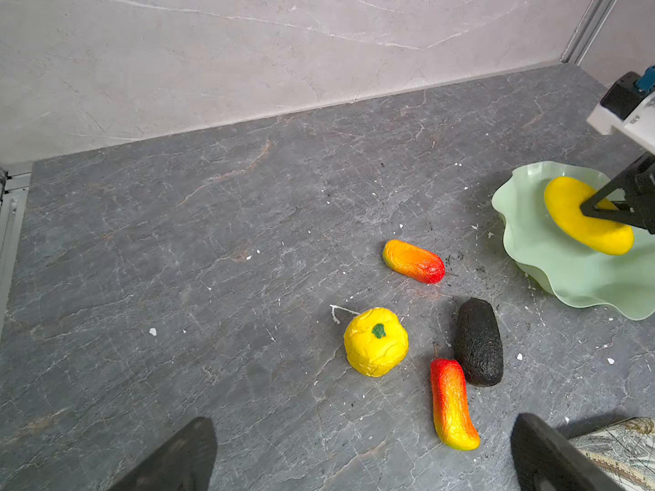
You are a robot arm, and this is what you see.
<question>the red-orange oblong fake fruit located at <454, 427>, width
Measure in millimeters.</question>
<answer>Edge to edge, the red-orange oblong fake fruit located at <454, 427> spans 33 millimeters.</answer>
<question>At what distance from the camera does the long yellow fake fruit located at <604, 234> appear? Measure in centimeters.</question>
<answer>In this image, the depth of the long yellow fake fruit located at <604, 234> is roughly 38.9 centimeters.</answer>
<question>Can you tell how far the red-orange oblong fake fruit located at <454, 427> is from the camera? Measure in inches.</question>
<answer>The camera sees the red-orange oblong fake fruit located at <454, 427> at a depth of 11.5 inches.</answer>
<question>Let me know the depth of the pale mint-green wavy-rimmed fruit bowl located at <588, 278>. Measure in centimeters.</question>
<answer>In this image, the depth of the pale mint-green wavy-rimmed fruit bowl located at <588, 278> is roughly 41.5 centimeters.</answer>
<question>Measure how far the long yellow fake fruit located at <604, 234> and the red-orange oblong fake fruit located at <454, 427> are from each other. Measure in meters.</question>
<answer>The actual distance between the long yellow fake fruit located at <604, 234> and the red-orange oblong fake fruit located at <454, 427> is close to 0.298 meters.</answer>
